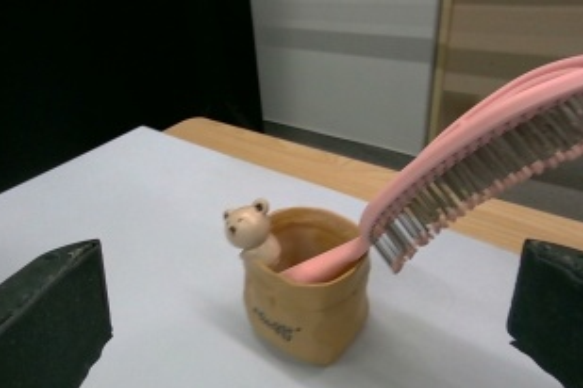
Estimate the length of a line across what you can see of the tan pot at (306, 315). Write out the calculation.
True size ≈ 9.7 cm
Edges: (303, 358), (309, 207)
Size in the image = sqrt((309 - 303)^2 + (358 - 207)^2) = 151 px
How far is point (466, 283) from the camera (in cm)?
30.6
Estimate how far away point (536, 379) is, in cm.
24.1
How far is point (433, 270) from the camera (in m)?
0.320
